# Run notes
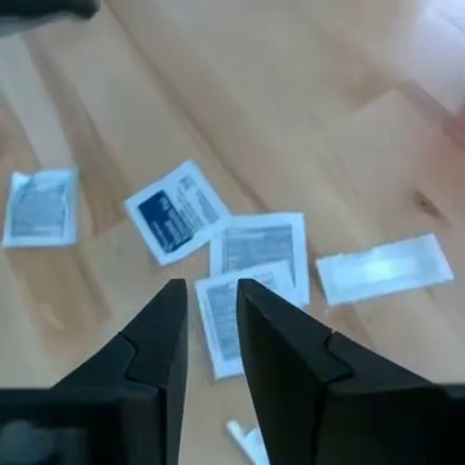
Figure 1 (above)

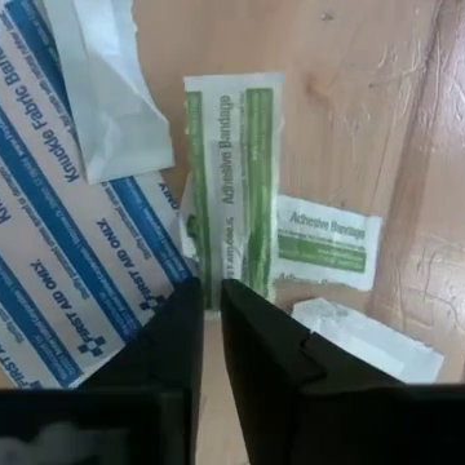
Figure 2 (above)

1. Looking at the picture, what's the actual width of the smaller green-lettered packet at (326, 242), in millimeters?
That'd be about 21 mm.
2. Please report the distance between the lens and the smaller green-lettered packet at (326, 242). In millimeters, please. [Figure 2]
Roughly 115 mm from the viewpoint.
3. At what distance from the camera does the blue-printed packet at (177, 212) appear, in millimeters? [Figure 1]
The depth is 243 mm.
